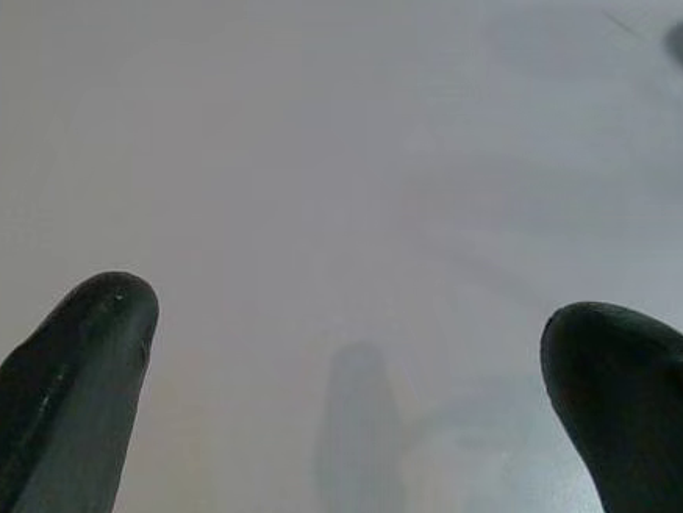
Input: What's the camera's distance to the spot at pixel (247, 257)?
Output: I'd estimate 8 inches.
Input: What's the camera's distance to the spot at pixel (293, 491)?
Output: I'd estimate 6 inches.
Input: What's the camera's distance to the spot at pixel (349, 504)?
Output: I'd estimate 6 inches.
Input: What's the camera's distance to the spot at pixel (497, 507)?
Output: I'd estimate 6 inches.
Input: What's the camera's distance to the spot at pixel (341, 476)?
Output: I'd estimate 6 inches.
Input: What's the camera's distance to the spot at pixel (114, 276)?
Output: I'd estimate 4 inches.
